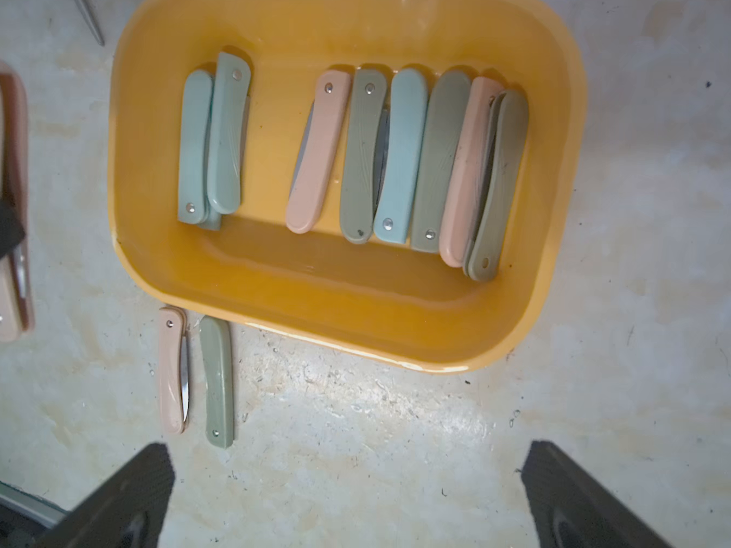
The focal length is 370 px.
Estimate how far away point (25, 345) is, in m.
0.346
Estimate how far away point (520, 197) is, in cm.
20.4
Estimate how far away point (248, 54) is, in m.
0.245
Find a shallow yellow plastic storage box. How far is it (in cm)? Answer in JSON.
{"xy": [375, 300], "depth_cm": 23.7}
